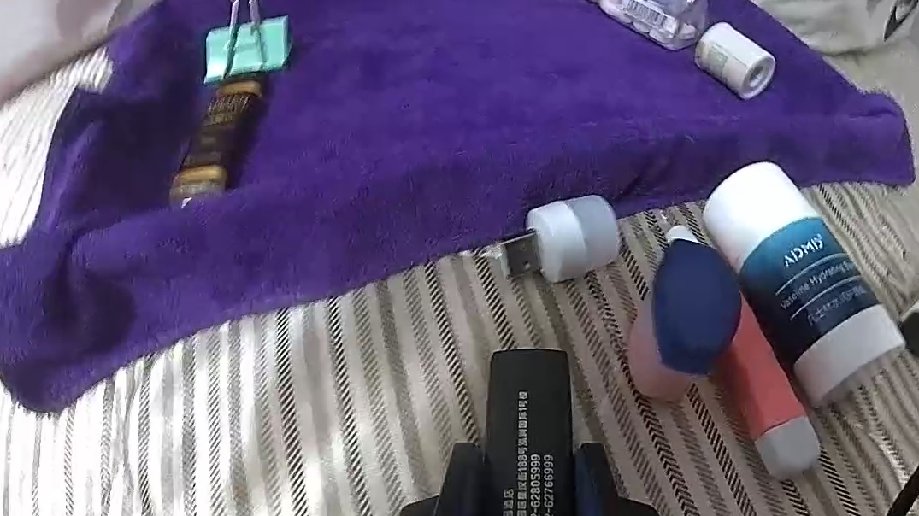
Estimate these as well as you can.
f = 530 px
Question: If a robot sorting these two by position mixed up its rule and ordered them left-to-right instead of right-to-left, which comes first, the white USB plug or the blue-capped pink tube at (707, 331)?
Answer: the white USB plug

Question: If this photo were mirrored by mistake, on which side of the green binder clip would the white cap at (736, 59) appear, right or left?
Answer: left

Question: If the image were flipped vertically, which would be further left, the white USB plug or the white cap at (736, 59)?
Answer: the white USB plug

Question: With a horizontal ruler's zero at the left edge of the photo, which has the larger reading, the blue-capped pink tube at (707, 331) or the green binder clip?
Answer: the blue-capped pink tube

Question: If a depth cutoff kept only the closer of the white cap at (736, 59) and the black bar, would the white cap at (736, 59) be cut out?
Answer: yes

